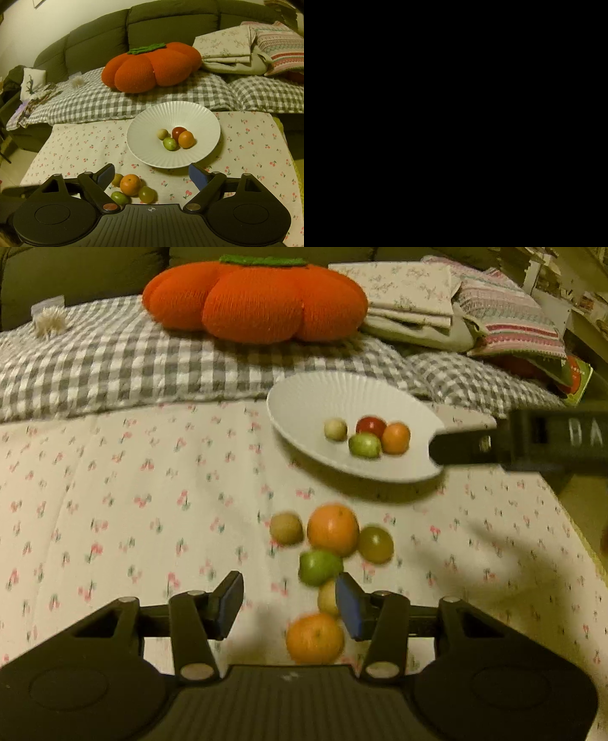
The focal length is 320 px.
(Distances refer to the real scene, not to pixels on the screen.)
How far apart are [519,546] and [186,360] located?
0.467m

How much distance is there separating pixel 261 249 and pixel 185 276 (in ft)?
1.653

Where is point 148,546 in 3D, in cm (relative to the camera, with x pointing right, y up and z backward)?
(-12.6, -4.2, -23.3)

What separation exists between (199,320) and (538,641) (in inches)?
21.06

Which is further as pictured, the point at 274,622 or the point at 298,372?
the point at 298,372

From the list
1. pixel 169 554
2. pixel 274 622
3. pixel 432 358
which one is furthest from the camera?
pixel 432 358

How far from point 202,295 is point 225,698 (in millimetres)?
429

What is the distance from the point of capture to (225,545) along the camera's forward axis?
245 millimetres

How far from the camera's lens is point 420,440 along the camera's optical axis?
361 millimetres

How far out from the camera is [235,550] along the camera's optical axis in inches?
9.59

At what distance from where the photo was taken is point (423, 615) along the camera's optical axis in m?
0.092

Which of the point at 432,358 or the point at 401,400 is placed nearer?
the point at 401,400

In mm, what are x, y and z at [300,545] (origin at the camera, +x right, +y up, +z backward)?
(-3, -42, -259)

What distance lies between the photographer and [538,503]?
35.0 centimetres

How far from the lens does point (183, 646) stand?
6.8 cm

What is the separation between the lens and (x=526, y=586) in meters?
0.256

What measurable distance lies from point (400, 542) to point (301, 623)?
0.432 feet

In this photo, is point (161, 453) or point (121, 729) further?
point (161, 453)

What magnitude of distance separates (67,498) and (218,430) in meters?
0.185

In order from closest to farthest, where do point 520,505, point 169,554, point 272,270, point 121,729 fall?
point 121,729 < point 169,554 < point 520,505 < point 272,270

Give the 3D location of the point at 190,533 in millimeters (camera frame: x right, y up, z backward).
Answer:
(-94, -32, -248)

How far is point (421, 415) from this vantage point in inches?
15.13

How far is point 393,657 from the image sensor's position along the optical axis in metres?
0.066
